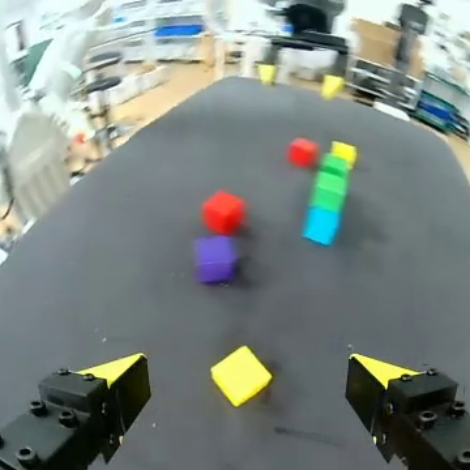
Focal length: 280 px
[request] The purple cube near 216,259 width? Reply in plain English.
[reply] Around 3.5 centimetres across.
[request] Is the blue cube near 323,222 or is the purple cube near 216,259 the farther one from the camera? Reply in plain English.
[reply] It's the blue cube.
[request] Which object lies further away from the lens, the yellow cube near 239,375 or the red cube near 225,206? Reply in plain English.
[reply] The red cube is deeper.
